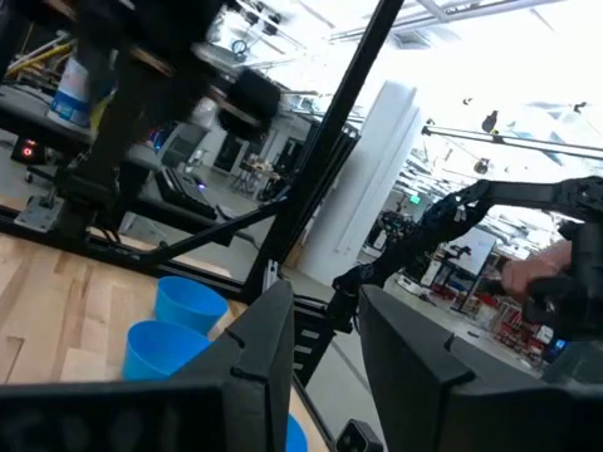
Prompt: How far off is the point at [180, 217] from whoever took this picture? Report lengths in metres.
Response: Around 0.798 metres.

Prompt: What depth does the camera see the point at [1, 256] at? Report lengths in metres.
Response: Approximately 0.505 metres.

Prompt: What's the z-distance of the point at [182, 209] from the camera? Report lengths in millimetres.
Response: Approximately 819 millimetres.

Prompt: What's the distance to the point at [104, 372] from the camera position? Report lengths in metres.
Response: I'd estimate 0.409 metres.

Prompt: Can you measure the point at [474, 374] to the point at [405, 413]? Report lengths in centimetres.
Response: Roughly 1.9 centimetres in a straight line.

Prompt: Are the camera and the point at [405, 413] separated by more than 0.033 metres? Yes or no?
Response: Yes

